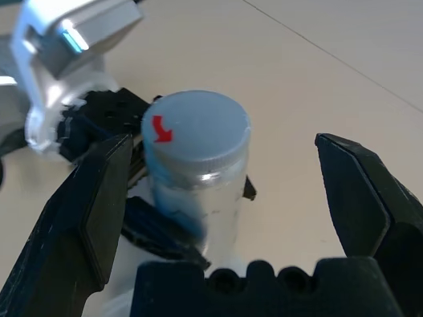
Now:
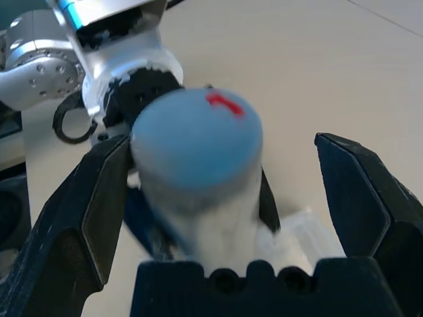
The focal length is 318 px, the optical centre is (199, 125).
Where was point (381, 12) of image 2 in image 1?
[298, 28]
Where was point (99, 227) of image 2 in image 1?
on the gripper
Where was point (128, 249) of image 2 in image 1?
hidden
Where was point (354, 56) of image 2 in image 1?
[273, 69]
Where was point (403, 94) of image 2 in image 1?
[317, 108]
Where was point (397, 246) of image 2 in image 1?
on the gripper
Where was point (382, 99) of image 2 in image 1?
[298, 113]
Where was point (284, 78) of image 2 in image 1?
[206, 89]
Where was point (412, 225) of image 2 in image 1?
on the gripper
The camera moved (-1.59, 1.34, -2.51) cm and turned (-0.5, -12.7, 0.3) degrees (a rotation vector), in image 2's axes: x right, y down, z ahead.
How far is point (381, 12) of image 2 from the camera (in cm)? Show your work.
Match in image 1: (298, 28)
Lens distortion: small
With the camera's turn undone = (298, 28) rotated by (0.5, 12.7, -0.3) degrees = (382, 14)
Disparity in y = 14 − 12 = 2 px, too small to triangulate
Estimated depth ≈ 58.6 cm
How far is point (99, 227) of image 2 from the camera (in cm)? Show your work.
Match in image 1: it moves with the camera, so can't triangulate
Estimated depth ≈ 8.9 cm
